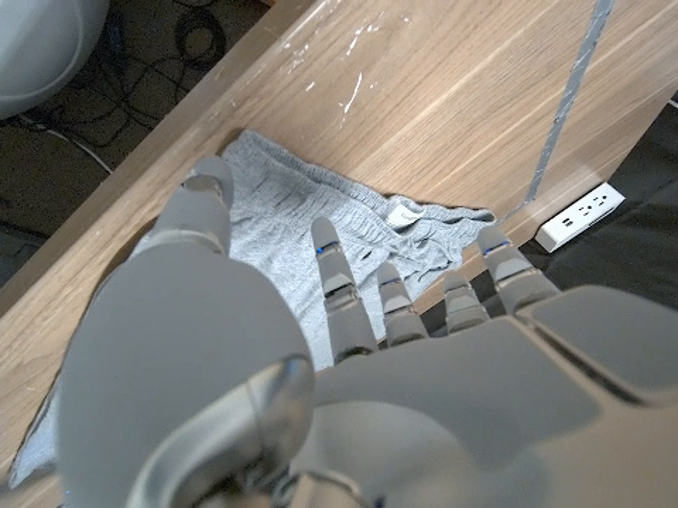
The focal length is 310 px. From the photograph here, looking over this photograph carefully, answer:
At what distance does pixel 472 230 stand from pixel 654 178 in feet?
1.757

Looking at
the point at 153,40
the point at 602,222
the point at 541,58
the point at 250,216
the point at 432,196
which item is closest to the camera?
the point at 250,216

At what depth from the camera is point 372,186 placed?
278 mm

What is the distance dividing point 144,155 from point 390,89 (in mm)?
152

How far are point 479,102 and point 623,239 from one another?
65.8 cm

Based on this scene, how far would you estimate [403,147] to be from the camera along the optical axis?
259 mm

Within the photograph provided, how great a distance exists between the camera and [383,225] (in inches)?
11.99

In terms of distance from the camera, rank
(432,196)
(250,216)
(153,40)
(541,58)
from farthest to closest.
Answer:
(153,40) > (432,196) > (541,58) > (250,216)

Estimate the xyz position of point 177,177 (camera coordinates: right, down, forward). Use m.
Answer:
(-0.092, -0.040, 0.172)

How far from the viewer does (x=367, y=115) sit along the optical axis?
214 millimetres

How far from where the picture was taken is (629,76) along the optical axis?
0.375m

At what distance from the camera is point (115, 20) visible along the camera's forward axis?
2.737 feet

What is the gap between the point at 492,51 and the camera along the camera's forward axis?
23.2 centimetres

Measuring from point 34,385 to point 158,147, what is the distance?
0.756 feet

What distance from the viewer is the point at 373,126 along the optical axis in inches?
8.84

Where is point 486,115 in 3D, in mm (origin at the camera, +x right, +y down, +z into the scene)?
(126, -110, 286)

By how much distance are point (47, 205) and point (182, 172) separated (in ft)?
4.459

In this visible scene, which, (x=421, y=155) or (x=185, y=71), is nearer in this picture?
(x=421, y=155)

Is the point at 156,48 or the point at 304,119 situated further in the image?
the point at 156,48

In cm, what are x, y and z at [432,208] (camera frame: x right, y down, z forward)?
(10.2, -4.6, 35.6)

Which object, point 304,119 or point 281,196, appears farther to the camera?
point 281,196

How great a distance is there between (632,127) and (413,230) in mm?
421

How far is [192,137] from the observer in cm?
16.1
